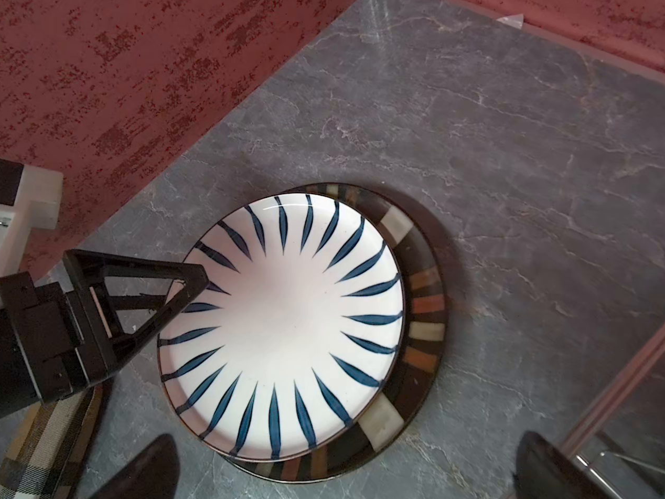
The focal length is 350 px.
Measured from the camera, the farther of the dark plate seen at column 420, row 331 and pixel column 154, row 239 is pixel column 154, row 239.
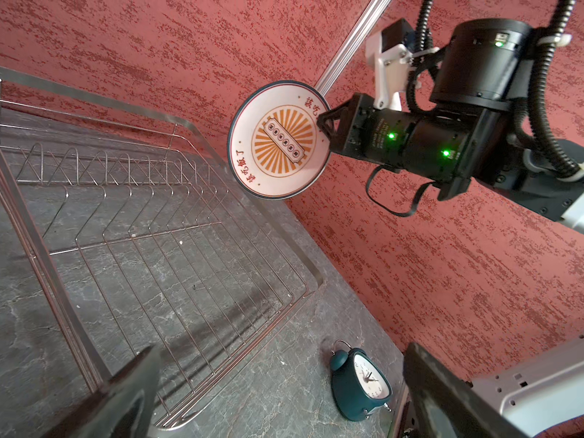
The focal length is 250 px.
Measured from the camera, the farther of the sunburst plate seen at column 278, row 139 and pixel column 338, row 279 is pixel column 338, row 279.
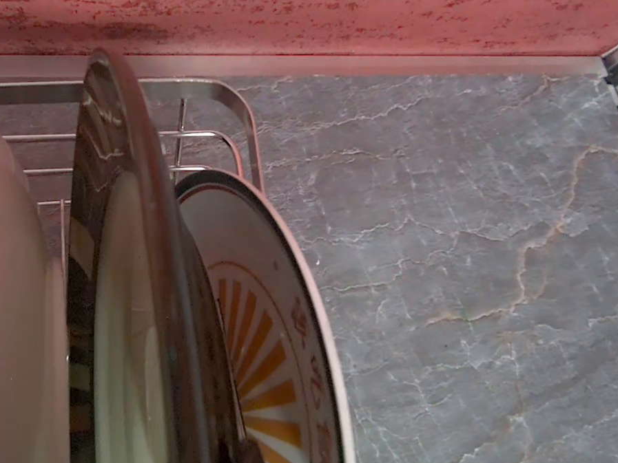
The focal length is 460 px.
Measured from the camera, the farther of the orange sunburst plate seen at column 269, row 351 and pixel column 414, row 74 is pixel column 414, row 74.
